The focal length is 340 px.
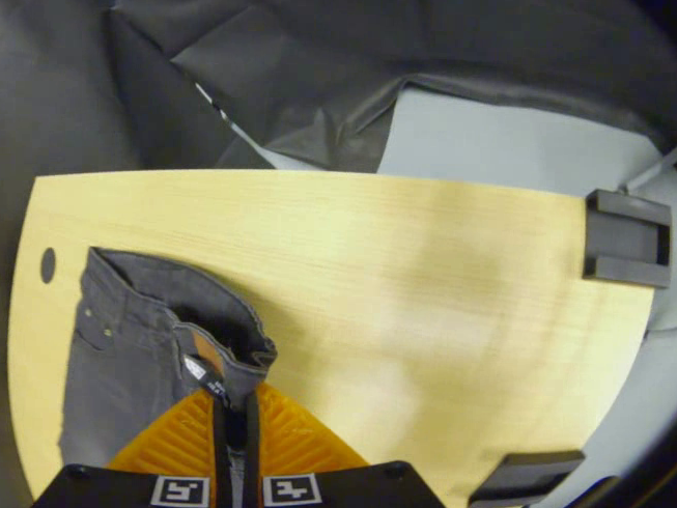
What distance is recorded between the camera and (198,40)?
59.0 cm

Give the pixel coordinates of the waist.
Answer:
(231, 347)

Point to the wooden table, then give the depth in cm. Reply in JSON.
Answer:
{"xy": [397, 280], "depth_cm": 19.7}

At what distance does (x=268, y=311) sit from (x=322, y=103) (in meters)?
0.977

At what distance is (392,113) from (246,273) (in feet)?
3.457

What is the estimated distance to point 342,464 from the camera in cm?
8.2

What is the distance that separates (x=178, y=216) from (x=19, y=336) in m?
0.403

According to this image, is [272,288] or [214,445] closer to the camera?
[214,445]

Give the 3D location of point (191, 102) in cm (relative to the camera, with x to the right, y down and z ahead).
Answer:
(-35.0, -44.8, 72.2)

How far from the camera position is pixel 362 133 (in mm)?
1086

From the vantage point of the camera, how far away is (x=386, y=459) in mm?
177

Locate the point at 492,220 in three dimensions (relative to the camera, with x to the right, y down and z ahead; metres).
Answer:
(0.094, -0.021, 0.187)

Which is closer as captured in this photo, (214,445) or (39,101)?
(214,445)

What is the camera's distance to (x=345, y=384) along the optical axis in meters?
0.195

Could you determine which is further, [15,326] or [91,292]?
[15,326]

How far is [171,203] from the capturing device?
25.5 cm

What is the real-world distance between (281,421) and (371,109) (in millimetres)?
1140

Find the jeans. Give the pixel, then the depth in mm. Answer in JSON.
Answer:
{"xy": [117, 363], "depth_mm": 229}

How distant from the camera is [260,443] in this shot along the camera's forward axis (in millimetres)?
90

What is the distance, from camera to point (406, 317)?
19.2 centimetres
